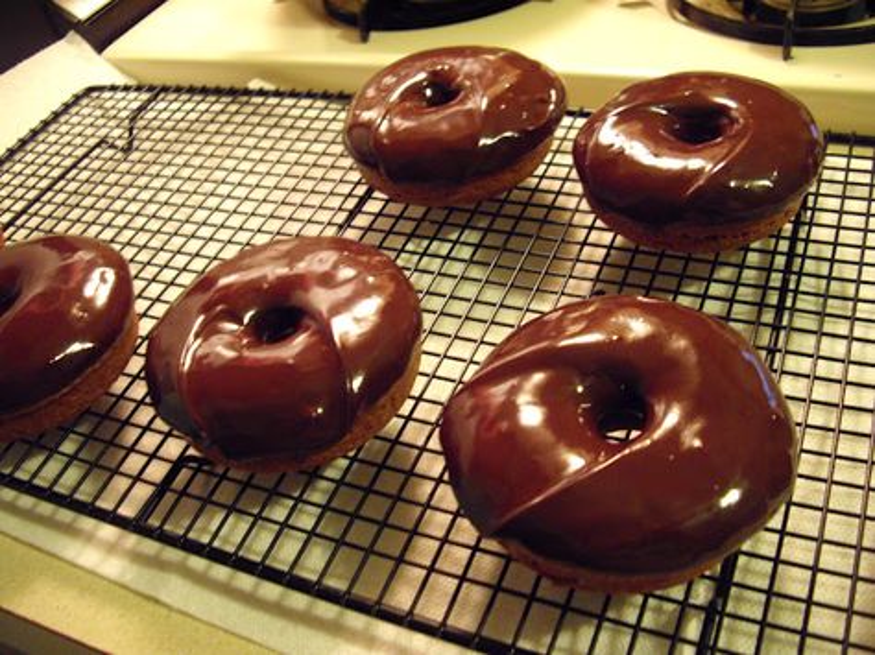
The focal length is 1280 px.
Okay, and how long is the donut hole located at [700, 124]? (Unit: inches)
0.8in.
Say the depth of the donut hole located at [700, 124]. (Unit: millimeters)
400mm.
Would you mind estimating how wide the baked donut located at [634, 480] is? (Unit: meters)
0.086m.
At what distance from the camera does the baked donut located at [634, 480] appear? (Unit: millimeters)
305mm.
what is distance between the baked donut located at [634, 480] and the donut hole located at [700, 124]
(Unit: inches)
5.6in.
